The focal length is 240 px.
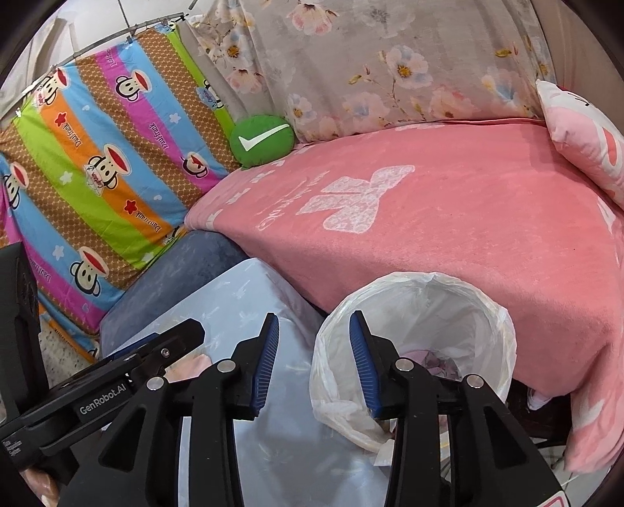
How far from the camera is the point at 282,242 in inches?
21.10

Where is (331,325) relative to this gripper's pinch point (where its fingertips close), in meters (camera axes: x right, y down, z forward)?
(0.023, 0.050, 0.196)

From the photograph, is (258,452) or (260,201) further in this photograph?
(260,201)

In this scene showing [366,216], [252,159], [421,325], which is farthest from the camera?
[252,159]

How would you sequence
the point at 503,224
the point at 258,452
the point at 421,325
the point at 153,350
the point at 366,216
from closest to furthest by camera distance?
the point at 153,350 < the point at 258,452 < the point at 503,224 < the point at 421,325 < the point at 366,216

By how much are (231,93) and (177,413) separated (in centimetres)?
142.3

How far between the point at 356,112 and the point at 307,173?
398 millimetres

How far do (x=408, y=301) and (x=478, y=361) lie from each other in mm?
148

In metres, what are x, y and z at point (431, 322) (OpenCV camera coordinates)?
(0.198, 0.100, 0.364)

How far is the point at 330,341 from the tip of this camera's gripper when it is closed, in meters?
0.20

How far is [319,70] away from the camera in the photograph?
76.0 centimetres

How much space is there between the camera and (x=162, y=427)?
51mm

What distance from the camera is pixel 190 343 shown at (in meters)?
0.13

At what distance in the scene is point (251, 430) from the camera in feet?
0.85

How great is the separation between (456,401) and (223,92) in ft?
4.81

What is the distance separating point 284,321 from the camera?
0.40m

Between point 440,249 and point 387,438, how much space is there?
0.26 m

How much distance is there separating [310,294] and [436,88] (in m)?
0.79

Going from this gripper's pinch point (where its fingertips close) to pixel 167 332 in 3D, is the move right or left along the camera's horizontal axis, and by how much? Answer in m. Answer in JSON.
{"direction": "left", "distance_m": 0.088}

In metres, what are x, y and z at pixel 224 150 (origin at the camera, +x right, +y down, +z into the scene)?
(-0.489, -0.612, 1.160)

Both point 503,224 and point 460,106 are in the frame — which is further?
point 460,106

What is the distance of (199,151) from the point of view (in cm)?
104.6

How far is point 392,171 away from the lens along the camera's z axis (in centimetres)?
54.1

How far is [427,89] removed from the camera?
608mm

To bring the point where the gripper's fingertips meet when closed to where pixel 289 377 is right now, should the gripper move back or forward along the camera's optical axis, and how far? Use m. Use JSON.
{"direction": "forward", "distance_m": 0.178}

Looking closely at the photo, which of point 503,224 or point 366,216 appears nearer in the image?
point 503,224

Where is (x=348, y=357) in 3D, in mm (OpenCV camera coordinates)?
(55, 149, 359)
